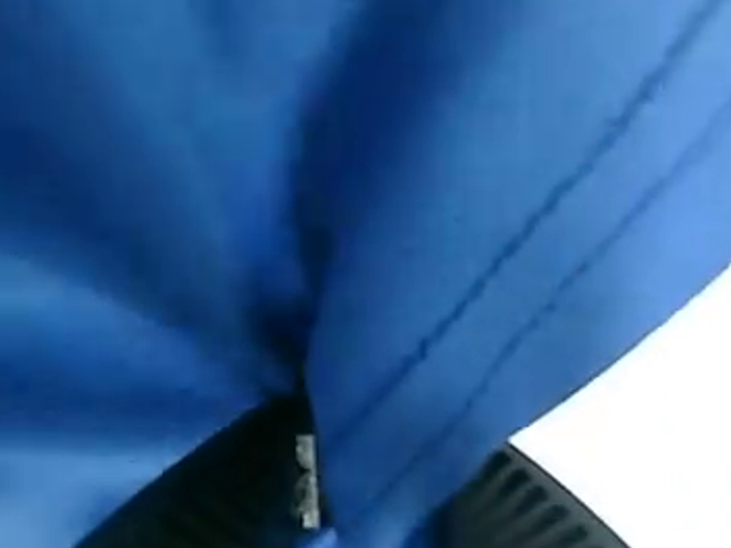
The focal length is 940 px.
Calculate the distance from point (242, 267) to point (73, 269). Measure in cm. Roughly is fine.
3 cm
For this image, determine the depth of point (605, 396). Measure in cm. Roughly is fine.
15 cm
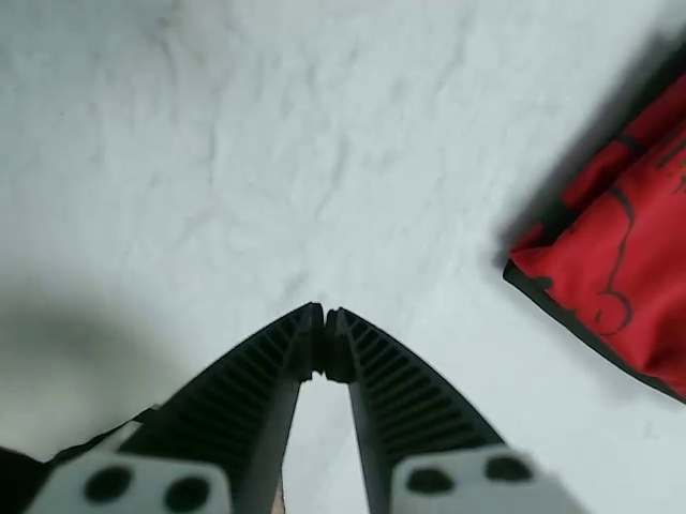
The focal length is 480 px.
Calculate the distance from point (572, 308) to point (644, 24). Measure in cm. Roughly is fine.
15 cm
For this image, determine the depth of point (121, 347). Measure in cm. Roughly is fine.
25 cm
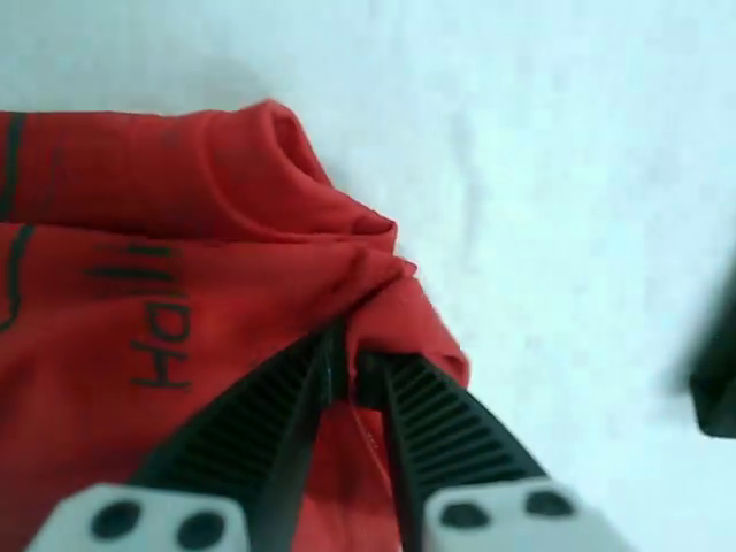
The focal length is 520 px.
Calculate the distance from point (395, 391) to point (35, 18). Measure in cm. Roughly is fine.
14 cm
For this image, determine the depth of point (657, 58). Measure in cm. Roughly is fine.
14 cm
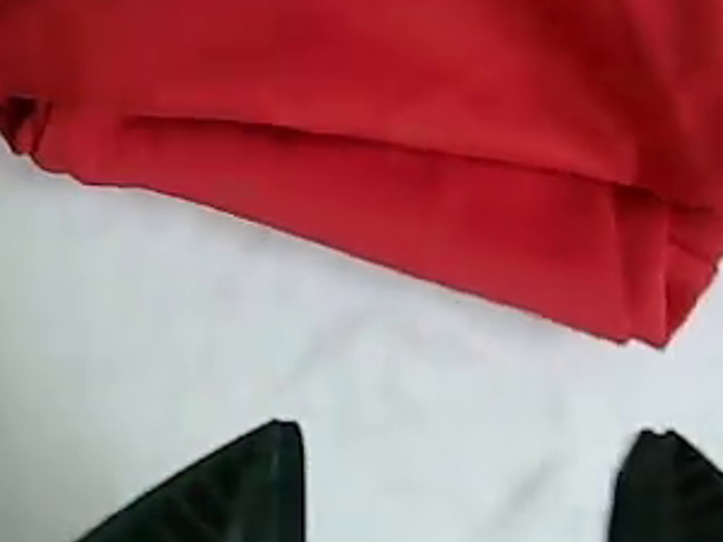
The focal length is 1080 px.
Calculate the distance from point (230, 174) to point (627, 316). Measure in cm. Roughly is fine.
9 cm
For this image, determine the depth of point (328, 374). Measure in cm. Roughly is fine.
25 cm
